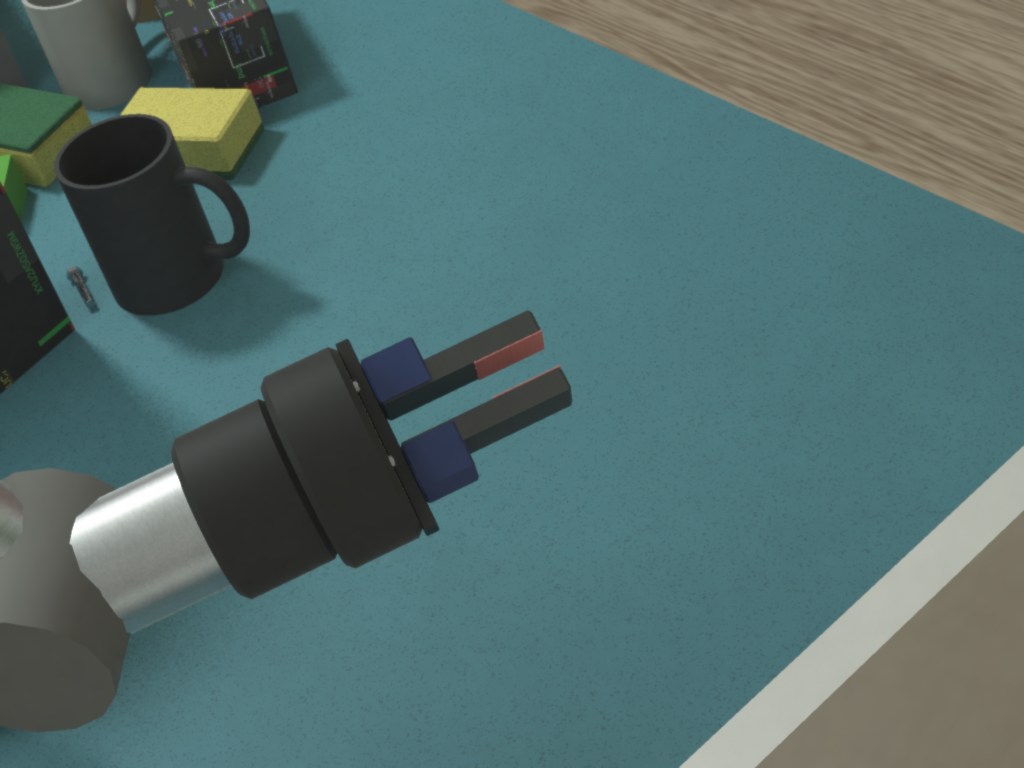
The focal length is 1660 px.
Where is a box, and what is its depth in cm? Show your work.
Position in the image: (228, 46)
Opposite edges: (180, 62), (277, 30)
Size in pixels = √((277 - 180)² + (62 - 30)²) = 102 px
Physical size ≈ 6.9 cm
Depth = focal length × physical size / size in pixels = 1660 × 6.9 / 102 = 112.3 cm
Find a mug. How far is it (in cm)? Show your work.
Position in the image: (147, 213)
Opposite edges: (115, 117), (200, 297)
Size in pixels = √((200 - 115)² + (297 - 117)²) = 199 px
Physical size ≈ 12.0 cm
Depth = focal length × physical size / size in pixels = 1660 × 12.0 / 199 = 100.1 cm
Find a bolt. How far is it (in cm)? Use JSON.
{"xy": [80, 285], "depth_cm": 104.9}
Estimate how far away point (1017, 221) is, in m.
2.025
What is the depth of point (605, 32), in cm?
249.3
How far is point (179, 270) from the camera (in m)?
1.008
